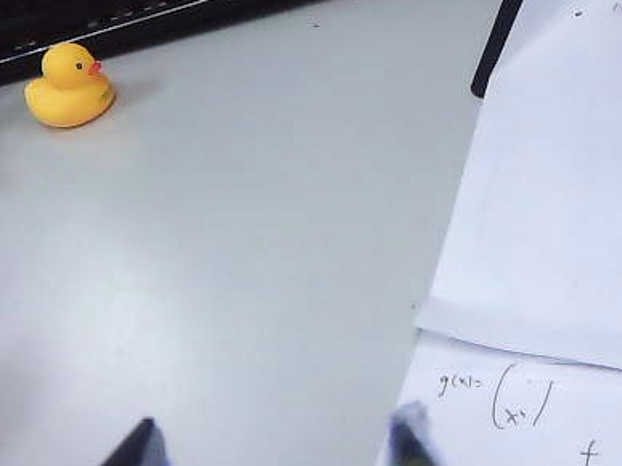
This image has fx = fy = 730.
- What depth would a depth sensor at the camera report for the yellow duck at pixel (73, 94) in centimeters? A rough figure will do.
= 42
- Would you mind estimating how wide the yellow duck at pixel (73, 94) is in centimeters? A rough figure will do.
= 5
